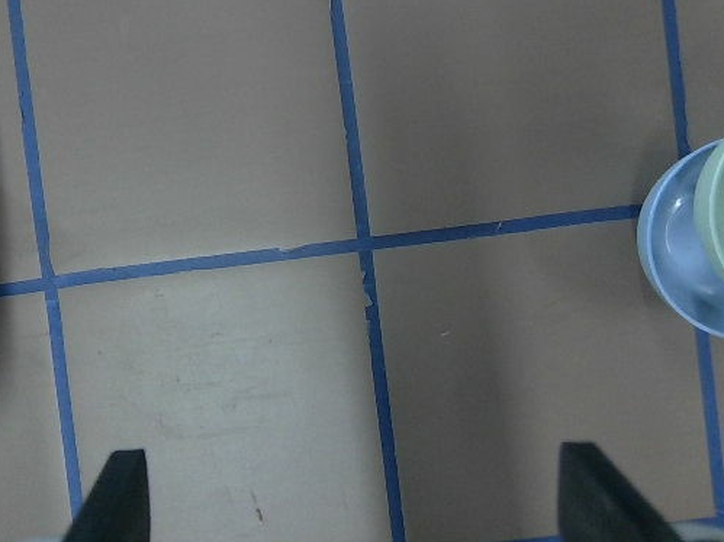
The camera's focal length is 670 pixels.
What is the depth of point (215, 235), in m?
0.504
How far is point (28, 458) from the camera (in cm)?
51.2
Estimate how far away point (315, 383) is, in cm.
50.4
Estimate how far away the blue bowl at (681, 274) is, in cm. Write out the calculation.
True size ~ 11.0 cm
Edges: (671, 168), (710, 331)
Apparent size = sqrt((710 - 671)**2 + (331 - 168)**2) = 168 px
Distance = focal length * true size / apparent size = 670 * 11.0 / 168 = 43.9 cm
